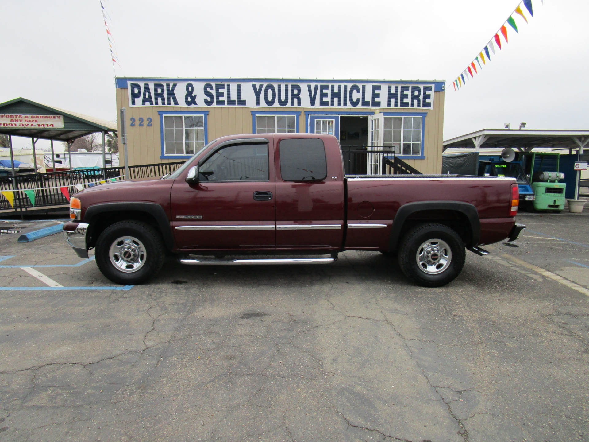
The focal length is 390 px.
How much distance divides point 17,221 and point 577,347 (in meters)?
13.0

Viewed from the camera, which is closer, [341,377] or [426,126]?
[341,377]

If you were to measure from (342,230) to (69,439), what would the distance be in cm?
352

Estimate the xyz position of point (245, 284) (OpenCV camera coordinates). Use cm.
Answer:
(-65, 86, 519)

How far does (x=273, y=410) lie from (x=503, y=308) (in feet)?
10.3

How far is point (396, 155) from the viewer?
559 inches

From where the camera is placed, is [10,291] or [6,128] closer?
[10,291]

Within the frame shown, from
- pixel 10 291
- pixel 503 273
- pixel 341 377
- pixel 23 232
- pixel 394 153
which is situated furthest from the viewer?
pixel 394 153

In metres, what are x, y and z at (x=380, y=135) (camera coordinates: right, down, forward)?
(3.10, -3.06, 13.84)

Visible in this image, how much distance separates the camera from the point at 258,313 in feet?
13.8

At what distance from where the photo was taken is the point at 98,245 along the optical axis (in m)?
4.94

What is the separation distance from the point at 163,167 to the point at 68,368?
38.3 feet

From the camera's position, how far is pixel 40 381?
9.46 ft

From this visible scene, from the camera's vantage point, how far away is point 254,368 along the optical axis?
10.1 ft

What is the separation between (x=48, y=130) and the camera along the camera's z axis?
14062mm

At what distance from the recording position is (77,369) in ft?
10.0

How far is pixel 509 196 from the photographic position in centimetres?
497

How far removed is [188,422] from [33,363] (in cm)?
162

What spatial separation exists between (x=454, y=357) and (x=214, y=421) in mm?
2056

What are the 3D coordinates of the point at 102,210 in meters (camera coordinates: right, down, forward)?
(-2.41, -0.13, 4.86)

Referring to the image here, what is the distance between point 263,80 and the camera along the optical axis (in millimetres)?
13867

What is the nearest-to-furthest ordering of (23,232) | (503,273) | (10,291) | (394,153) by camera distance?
1. (10,291)
2. (503,273)
3. (23,232)
4. (394,153)
